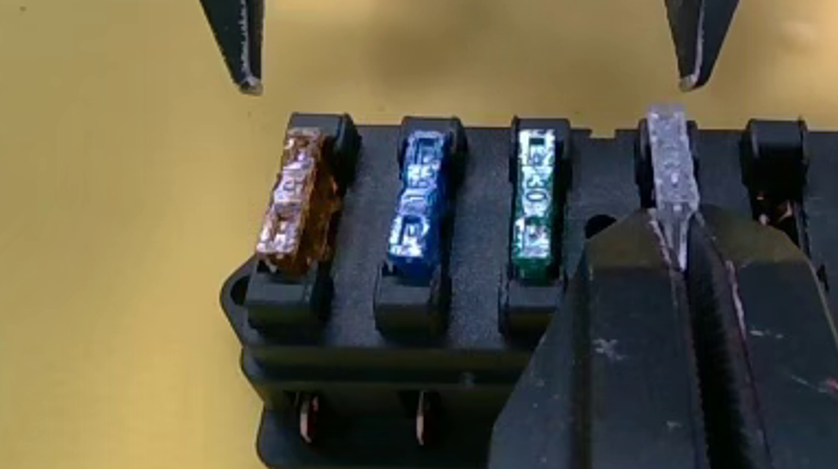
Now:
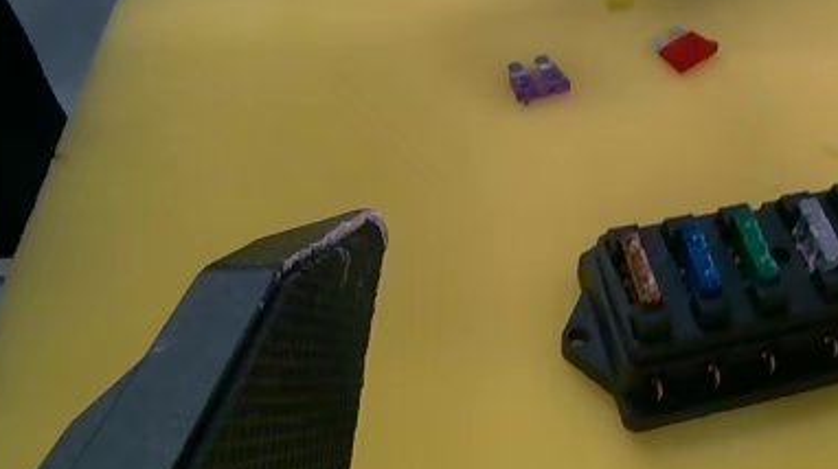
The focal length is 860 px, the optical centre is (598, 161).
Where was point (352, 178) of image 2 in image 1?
[38, 13]
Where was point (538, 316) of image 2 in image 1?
[216, 258]
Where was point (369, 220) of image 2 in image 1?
on the gripper
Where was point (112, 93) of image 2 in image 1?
out of view
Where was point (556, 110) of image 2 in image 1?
out of view
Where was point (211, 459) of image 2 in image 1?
on the gripper
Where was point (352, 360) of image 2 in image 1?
on the gripper
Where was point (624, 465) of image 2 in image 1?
out of view
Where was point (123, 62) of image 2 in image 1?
out of view
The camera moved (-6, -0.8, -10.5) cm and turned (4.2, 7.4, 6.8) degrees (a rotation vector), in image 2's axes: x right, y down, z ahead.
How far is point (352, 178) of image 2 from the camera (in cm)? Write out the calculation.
In image 1: (38, 13)
Lens distortion: too large to triangulate
Depth by eye ≈ 26.0 cm
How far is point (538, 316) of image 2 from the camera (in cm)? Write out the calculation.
In image 1: (216, 258)
Lens distortion: small
With the camera's turn undone = (216, 258) rotated by (-4.2, -7.4, -6.8) degrees = (88, 387)
Parallax in x = 88 − 538 = -450 px
Pixels from centre = 88 − 598 = -510 px
Depth = (focal length × move right − pixels from centre × move ahead) / parallax = (860 × (-6) − (-510) × (-10.5)) / (-450) = (-5160 − 5355) / (-450) = -10515 / (-450) = 23.4 cm
